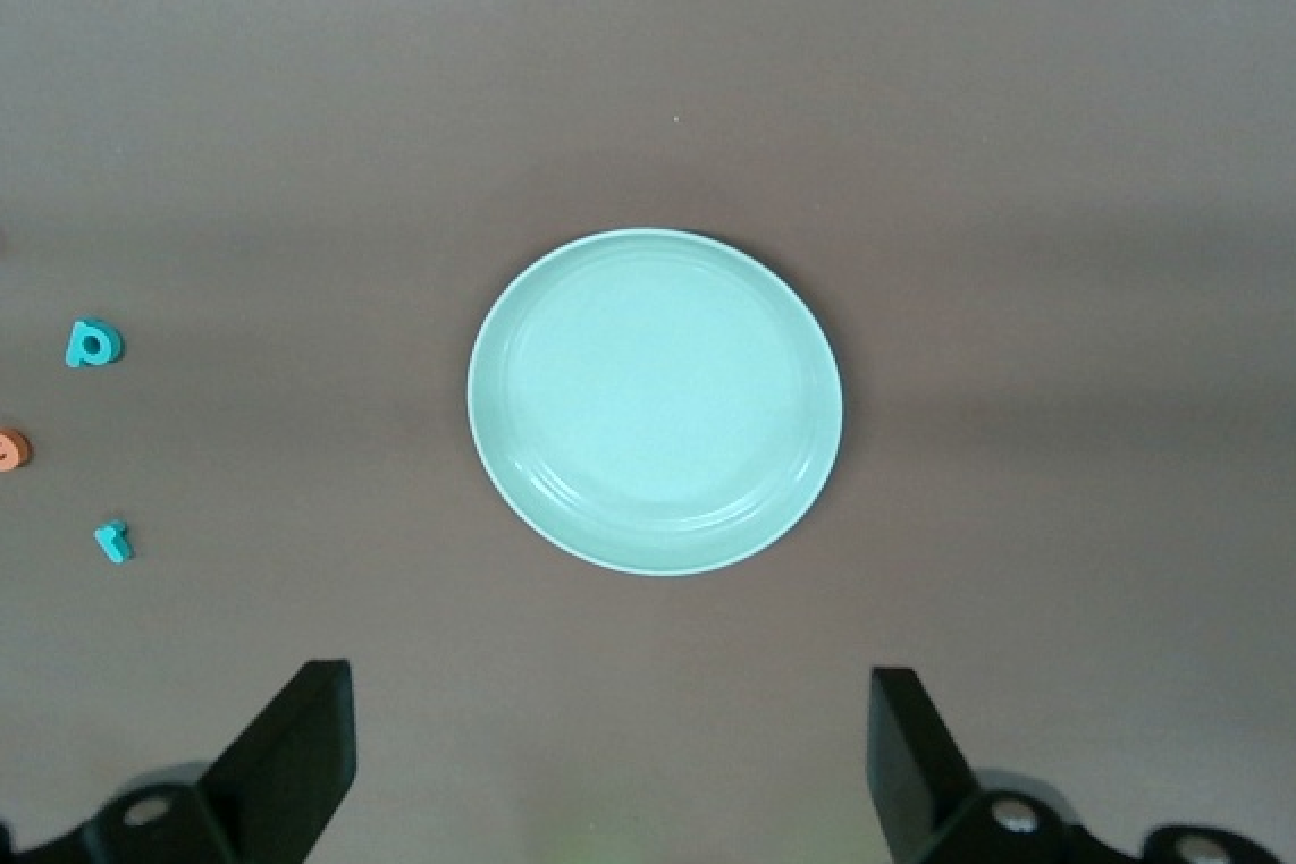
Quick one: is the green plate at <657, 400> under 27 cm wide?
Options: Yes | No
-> Yes
